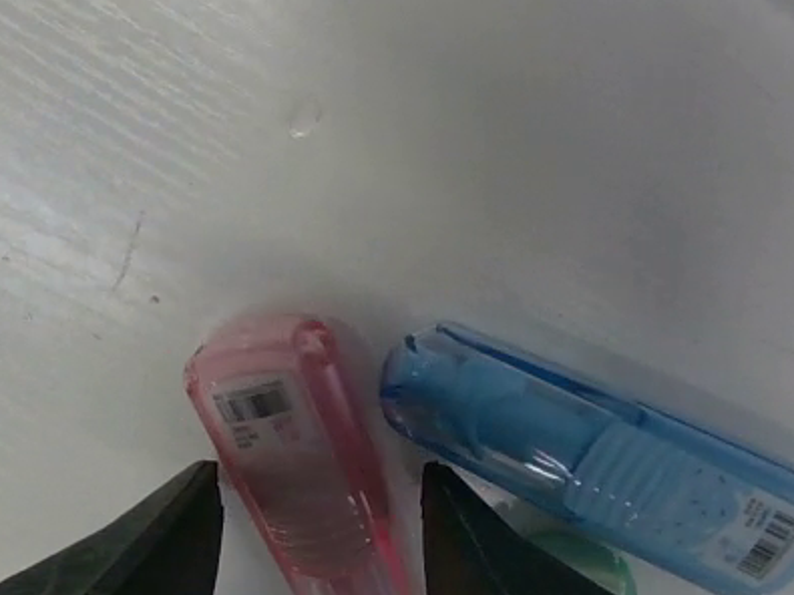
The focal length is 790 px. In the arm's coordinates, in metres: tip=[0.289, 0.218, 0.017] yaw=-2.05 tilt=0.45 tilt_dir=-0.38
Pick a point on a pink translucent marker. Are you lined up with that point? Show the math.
Pink translucent marker: at (266, 384)
Going straight down, the gripper lands at: (318, 481)
Offset right in the image ≈ -0.008 m
Offset up in the image ≈ 0.023 m
Image right, in the arm's axes = (cos(yaw), sin(yaw)) = (cos(-2.05), sin(-2.05)) = (-0.461, -0.887)
Image up, in the arm's axes = (-sin(yaw), cos(yaw)) = (0.887, -0.461)
Move = offset right × image right + offset up × image up = -0.008 × (-0.461, -0.887) + 0.023 × (0.887, -0.461) = (0.024, -0.004) m
New position = tip + move = (0.289, 0.218) + (0.024, -0.004) = (0.313, 0.214) m
Length of the move = √(0.024² + (-0.004)²) = 0.024 m
Lined up (within 0.02 m)? 0.024 ≥ 0.02, so no
